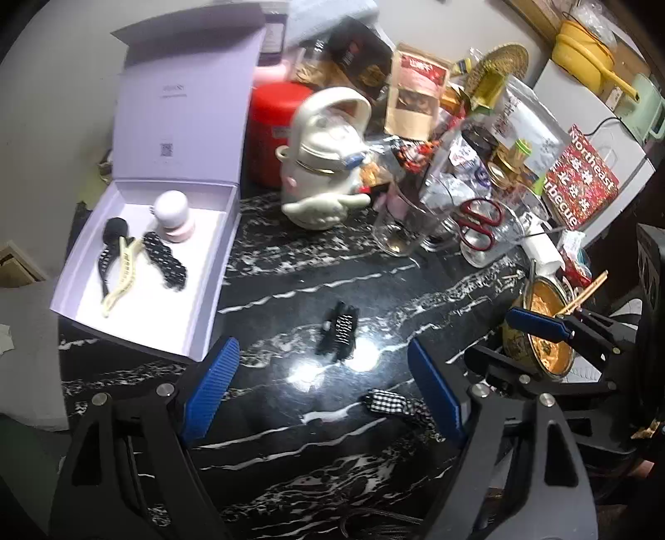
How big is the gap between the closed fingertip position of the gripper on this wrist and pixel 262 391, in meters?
0.175

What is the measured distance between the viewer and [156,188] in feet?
1.016

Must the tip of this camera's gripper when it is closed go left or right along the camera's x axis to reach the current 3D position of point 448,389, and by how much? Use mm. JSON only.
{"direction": "right", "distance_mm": 43}

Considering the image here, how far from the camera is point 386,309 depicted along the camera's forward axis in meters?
0.331

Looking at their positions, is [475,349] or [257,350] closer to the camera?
[475,349]

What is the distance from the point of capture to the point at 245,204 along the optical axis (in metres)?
0.377

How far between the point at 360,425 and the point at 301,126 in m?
0.325

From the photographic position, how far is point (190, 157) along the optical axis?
0.946 feet

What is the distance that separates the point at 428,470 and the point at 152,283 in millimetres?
435

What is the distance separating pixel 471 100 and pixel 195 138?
0.579m

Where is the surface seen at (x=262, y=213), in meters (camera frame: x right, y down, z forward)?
(-0.094, -0.079, 0.373)

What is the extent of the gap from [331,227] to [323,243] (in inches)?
1.04

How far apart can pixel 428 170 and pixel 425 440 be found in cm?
36.9

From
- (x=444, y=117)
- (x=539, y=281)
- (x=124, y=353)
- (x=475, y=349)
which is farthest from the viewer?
(x=444, y=117)

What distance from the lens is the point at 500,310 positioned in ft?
1.201

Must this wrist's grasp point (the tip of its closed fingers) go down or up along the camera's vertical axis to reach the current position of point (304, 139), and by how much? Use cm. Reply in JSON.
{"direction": "up", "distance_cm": 16.8}

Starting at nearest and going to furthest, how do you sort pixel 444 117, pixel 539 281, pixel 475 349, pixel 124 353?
pixel 475 349
pixel 124 353
pixel 539 281
pixel 444 117

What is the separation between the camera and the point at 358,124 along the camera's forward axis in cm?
26.5

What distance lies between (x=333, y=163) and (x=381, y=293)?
7.21 inches

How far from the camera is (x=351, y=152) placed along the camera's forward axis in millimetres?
243

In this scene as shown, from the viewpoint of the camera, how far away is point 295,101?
28.3 cm

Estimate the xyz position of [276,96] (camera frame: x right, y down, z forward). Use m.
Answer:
(-0.064, -0.225, 0.282)

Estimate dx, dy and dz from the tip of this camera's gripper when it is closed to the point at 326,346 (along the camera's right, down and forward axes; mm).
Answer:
(2, 60, 162)

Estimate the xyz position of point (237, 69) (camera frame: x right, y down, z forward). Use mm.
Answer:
(-109, -247, 236)

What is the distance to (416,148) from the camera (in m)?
0.374

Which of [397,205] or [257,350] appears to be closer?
[257,350]
